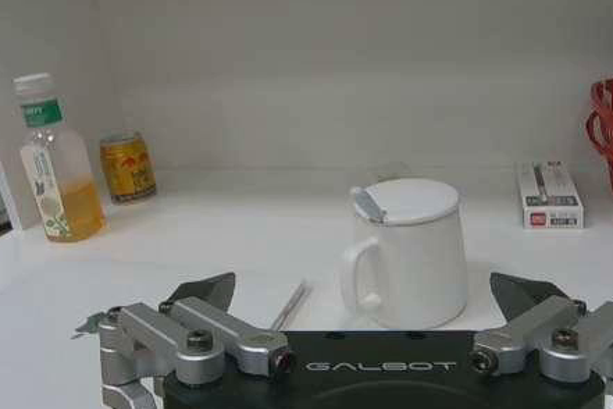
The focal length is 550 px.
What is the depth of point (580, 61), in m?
0.655
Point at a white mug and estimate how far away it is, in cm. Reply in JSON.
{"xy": [409, 234], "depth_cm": 39.9}
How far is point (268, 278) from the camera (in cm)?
51.0
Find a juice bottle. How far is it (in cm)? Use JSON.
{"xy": [53, 150], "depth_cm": 63.5}
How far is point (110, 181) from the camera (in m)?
0.763
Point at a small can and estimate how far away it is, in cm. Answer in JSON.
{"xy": [128, 170], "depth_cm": 75.5}
